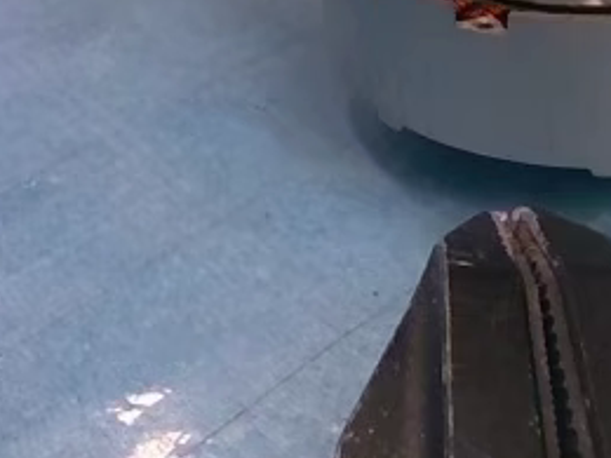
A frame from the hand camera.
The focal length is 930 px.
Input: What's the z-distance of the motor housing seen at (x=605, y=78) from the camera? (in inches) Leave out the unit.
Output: 5.0
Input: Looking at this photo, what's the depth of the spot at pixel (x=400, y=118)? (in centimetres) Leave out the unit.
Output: 14.9
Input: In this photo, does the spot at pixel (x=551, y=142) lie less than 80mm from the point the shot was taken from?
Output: No
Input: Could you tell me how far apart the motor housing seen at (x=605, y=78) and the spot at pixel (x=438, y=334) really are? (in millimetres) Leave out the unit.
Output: 68
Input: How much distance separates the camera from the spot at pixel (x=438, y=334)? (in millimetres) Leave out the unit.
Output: 75
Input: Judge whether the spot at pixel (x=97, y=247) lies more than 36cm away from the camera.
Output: No
